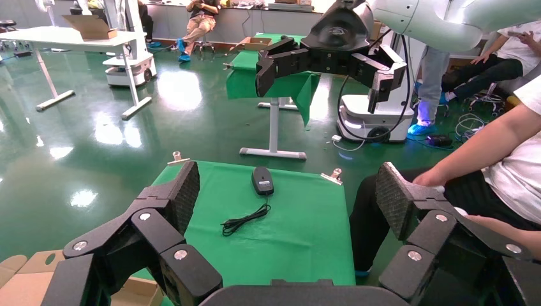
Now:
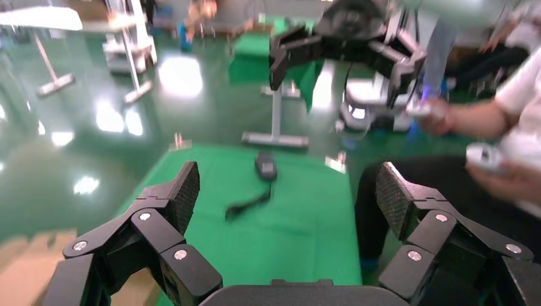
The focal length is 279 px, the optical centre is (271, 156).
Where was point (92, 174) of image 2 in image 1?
[90, 188]
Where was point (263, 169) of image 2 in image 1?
[260, 182]
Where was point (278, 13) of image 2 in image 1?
[276, 32]
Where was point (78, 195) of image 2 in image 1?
[76, 209]
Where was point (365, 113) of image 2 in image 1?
[361, 126]
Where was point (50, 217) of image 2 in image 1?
[46, 231]
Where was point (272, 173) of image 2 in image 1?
[268, 186]
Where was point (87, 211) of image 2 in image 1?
[84, 225]
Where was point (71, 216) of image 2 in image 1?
[68, 230]
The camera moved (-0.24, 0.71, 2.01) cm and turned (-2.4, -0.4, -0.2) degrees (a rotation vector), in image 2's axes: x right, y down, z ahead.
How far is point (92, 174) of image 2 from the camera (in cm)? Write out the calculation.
Same point in image 1: (90, 188)
Lens distortion: small
Without the rotation = (90, 188) rotated by (2.4, 0.4, 0.2) degrees = (93, 175)
Parallax in x = 93 − 92 = 1 px, too small to triangulate
Estimated depth ≈ 184.0 cm
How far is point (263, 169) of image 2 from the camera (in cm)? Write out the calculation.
Same point in image 1: (260, 182)
Lens distortion: small
Without the rotation = (260, 182) rotated by (2.4, 0.4, 0.2) degrees = (262, 170)
Parallax in x = 262 − 263 = -1 px, too small to triangulate
Estimated depth ≈ 78.9 cm
